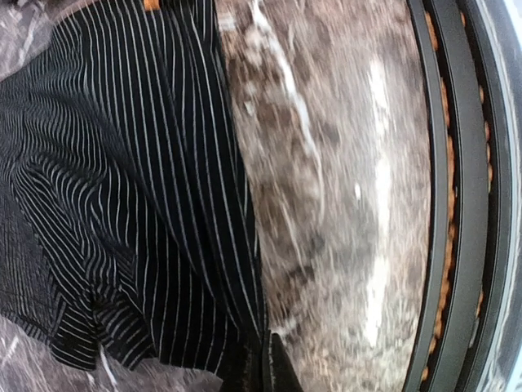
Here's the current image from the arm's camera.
Question: Looking at this frame, should the TCP go left to align with the striped cloth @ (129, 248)?
[A] No
[B] Yes
Answer: [B] Yes

Question: would 5 inches of forward travel leave the gripper short of the striped cloth
[A] Yes
[B] No
Answer: [B] No

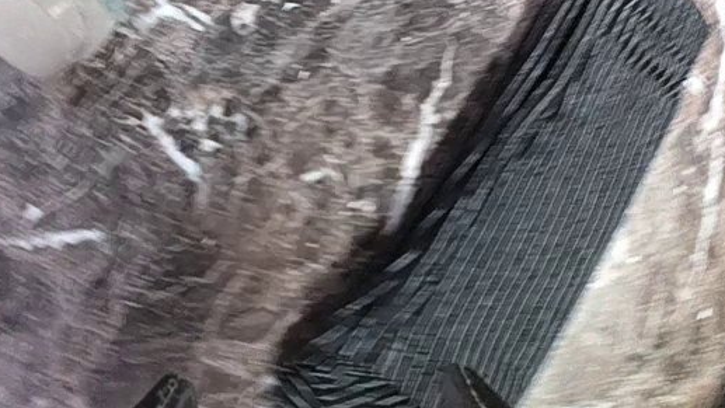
Question: Looking at this frame, should the TCP go left to align with the striped cloth @ (480, 288)?
[A] Yes
[B] No
Answer: [B] No

Question: would 1 inch of forward travel leave the gripper short of the striped cloth @ (480, 288)
[A] No
[B] Yes
Answer: [B] Yes

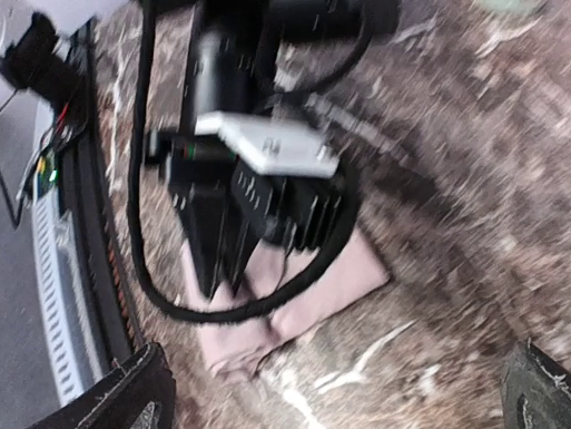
Question: Looking at this frame, should the TCP go left to align with the cloth @ (235, 349)?
[A] Yes
[B] No
Answer: [A] Yes

Question: would 6 inches of forward travel leave the gripper short of the cloth @ (235, 349)
[A] No
[B] Yes
Answer: [A] No

